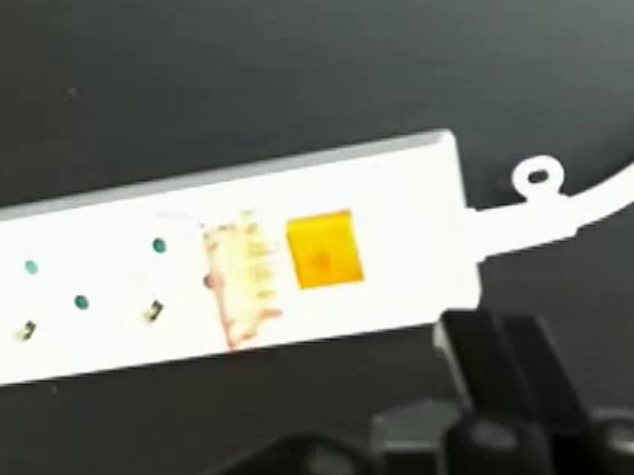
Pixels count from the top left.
**what is distance of the surface at (596, 225) to the camera
[1] 249 millimeters [2] 357 millimeters**
2

**what is distance between the surface at (503, 37) and the surface at (371, 382)
[1] 116 millimeters [2] 174 millimeters**
1

**How long would a straight line from the surface at (448, 32) to the surface at (447, 345) be?
[1] 74 millimeters [2] 146 millimeters [3] 104 millimeters [4] 206 millimeters**
4

**Depth estimate for the surface at (47, 166), please.
[1] 378 millimeters [2] 99 millimeters [3] 738 millimeters [4] 194 millimeters**
1

**In this picture, how far from the camera is the surface at (503, 37)?
[1] 348 millimeters [2] 181 millimeters**
1

**Report the depth value at the surface at (371, 382).
[1] 380 millimeters [2] 263 millimeters**
1

**From the camera, how far is the surface at (463, 40)?
[1] 350 millimeters [2] 166 millimeters [3] 241 millimeters**
1

